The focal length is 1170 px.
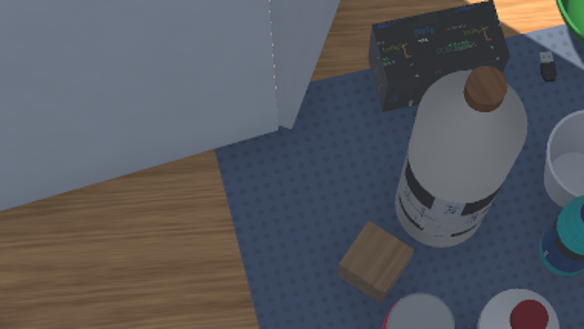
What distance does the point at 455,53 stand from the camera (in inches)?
43.02

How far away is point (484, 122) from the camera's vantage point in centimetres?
86.0

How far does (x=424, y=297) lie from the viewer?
3.263ft

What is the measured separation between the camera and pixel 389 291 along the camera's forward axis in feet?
3.614

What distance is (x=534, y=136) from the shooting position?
3.786 ft

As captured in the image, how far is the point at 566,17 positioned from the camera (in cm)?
112.4

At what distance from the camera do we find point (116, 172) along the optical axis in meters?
1.134

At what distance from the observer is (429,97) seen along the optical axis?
907 millimetres
